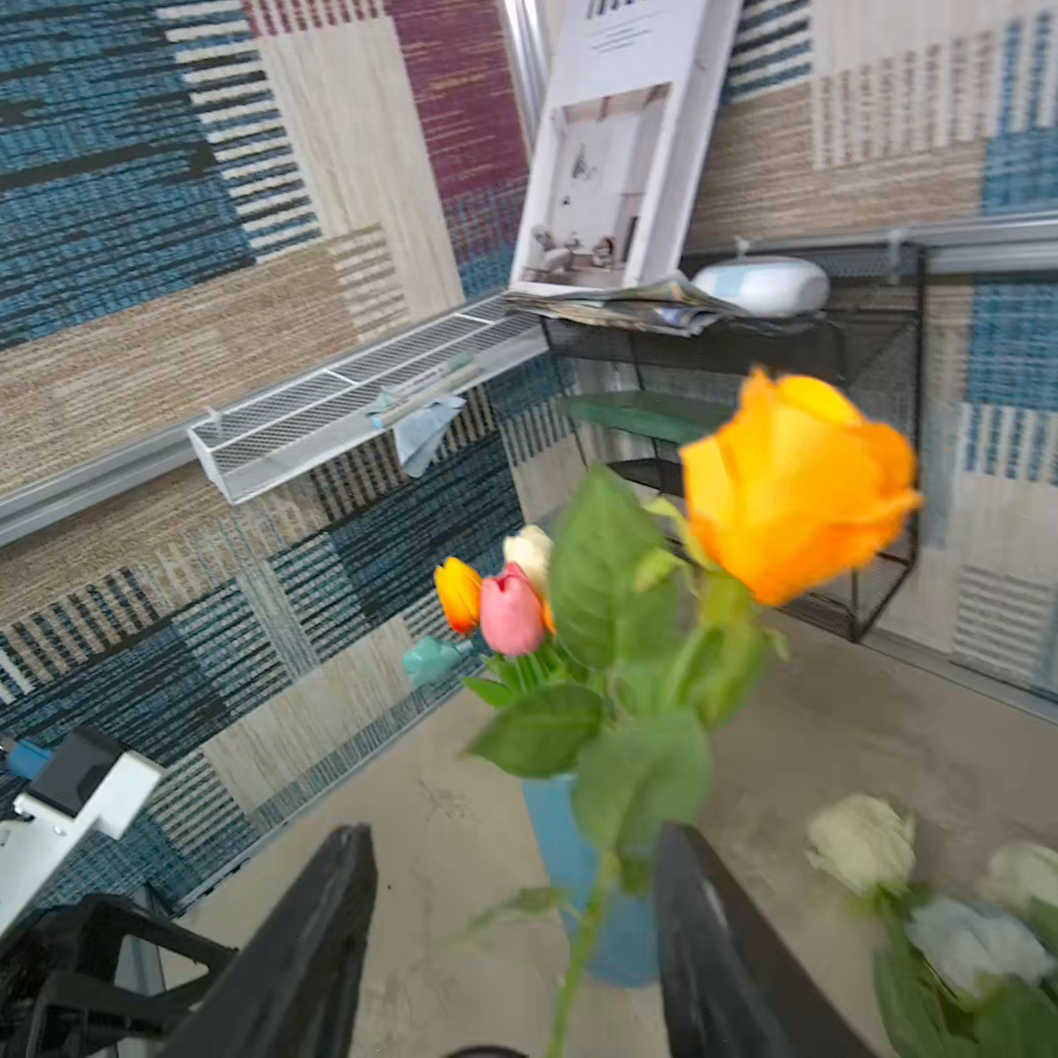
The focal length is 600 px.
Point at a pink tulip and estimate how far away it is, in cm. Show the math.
Pixel: (513, 622)
Edge pixels: (487, 578), (531, 651)
Apparent size = √((531 - 487)² + (651 - 578)²) = 85 px
Physical size ≈ 4.3 cm
Depth = focal length × physical size / apparent size = 600 × 4.3 / 85 = 30.4 cm
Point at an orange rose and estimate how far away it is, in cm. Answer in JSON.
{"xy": [800, 479], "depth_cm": 15.8}
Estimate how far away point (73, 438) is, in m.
0.512
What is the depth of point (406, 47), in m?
0.593
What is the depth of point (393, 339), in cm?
66.2
